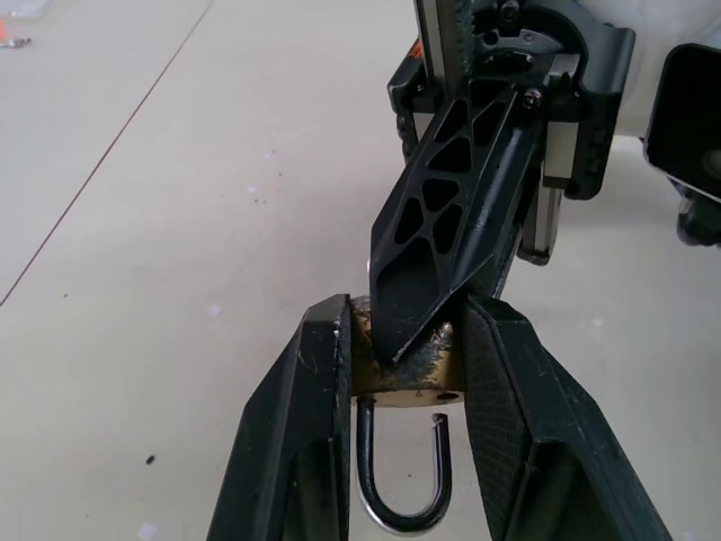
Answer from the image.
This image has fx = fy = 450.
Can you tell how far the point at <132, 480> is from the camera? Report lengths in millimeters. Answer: about 151 mm
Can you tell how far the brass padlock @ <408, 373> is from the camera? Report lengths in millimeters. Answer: about 86 mm
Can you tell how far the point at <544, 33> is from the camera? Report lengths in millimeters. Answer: about 115 mm
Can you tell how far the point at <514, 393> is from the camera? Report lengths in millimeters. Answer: about 64 mm
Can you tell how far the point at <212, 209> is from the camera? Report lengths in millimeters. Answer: about 242 mm
